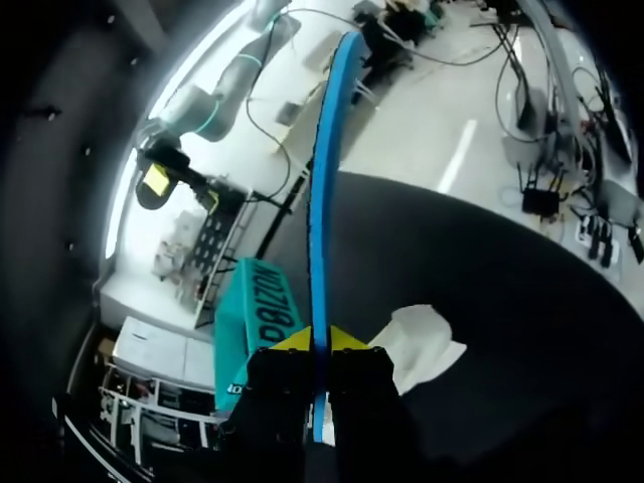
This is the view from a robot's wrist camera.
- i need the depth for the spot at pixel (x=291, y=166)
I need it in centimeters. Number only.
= 293.6
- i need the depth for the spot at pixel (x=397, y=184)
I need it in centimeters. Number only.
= 44.1
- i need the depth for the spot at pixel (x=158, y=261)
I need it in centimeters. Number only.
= 266.4
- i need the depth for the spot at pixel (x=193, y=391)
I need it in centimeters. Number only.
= 199.8
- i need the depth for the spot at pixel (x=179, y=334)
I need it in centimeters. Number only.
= 254.6
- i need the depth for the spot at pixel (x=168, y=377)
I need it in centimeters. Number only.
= 181.2
